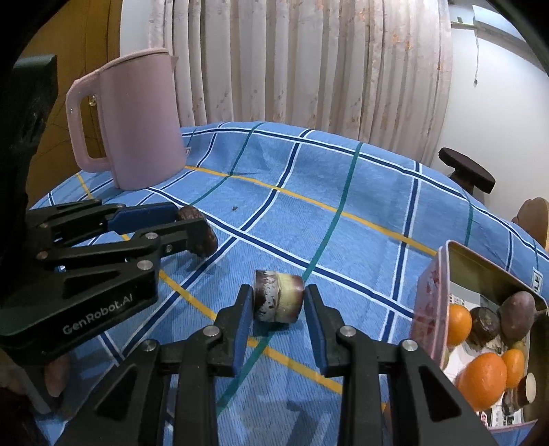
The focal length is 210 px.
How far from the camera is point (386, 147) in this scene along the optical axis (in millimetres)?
1350

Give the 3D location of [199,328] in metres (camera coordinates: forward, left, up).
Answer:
(0.129, 0.054, -0.064)

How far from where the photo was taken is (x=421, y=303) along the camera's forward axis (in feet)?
0.430

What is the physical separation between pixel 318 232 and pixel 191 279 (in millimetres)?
123

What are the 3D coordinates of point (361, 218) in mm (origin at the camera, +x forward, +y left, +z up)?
(210, -89, 19)

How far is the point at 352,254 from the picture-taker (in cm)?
18.2

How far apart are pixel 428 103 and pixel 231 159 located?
1.972 m

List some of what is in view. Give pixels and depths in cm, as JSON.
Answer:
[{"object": "pink jug", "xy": [137, 120], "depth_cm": 20.8}, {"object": "pink tin", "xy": [429, 309], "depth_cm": 11.4}]

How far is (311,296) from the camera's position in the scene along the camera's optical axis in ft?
0.345

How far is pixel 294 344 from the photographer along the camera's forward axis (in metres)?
0.125

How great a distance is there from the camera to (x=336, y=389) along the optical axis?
101 mm

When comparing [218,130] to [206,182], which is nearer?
[206,182]

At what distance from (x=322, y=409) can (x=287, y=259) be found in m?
0.122

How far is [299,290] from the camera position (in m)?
0.119

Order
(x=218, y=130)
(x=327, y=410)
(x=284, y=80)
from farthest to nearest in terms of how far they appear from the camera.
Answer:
(x=284, y=80) > (x=218, y=130) > (x=327, y=410)

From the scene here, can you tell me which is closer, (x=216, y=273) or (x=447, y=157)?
(x=216, y=273)

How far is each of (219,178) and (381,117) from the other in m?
1.368

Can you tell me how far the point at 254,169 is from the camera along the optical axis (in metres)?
0.266
